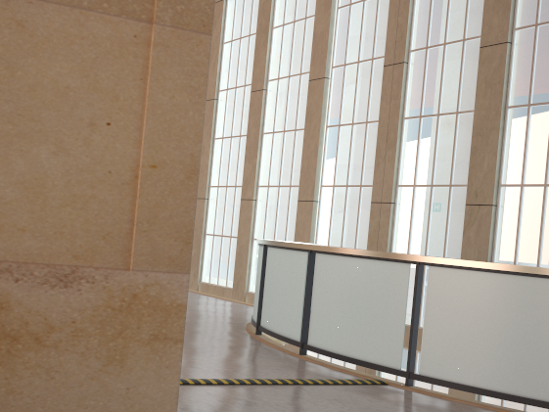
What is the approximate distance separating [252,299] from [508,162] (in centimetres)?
1054

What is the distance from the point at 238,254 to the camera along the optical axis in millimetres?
27869

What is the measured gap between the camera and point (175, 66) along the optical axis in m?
7.31

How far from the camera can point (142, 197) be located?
23.5ft

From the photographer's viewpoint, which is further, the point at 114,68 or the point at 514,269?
the point at 514,269

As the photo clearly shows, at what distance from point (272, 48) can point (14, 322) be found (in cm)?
2189

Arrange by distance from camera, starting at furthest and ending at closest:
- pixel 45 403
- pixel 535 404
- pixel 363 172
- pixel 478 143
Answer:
pixel 363 172
pixel 478 143
pixel 535 404
pixel 45 403

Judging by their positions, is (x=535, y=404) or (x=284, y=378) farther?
(x=284, y=378)

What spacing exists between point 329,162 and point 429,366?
1335 centimetres

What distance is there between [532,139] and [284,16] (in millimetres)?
11023

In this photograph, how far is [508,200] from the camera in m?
18.8

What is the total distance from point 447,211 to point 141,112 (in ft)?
46.0

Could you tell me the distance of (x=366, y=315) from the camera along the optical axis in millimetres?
12405

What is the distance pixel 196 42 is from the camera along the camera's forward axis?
7406 millimetres

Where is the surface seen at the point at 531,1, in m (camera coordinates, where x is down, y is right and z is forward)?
(-4.29, 5.38, 18.81)

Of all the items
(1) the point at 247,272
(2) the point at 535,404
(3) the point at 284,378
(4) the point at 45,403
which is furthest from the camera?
(1) the point at 247,272

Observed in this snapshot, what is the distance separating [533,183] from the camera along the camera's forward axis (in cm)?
1826

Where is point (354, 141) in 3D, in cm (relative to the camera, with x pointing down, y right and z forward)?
(-173, 213, 2351)

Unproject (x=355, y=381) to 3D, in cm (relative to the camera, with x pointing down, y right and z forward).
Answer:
(232, 107, 1156)

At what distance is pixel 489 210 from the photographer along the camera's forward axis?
19000mm

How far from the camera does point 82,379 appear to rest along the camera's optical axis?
6.91 metres

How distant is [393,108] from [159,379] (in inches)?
621
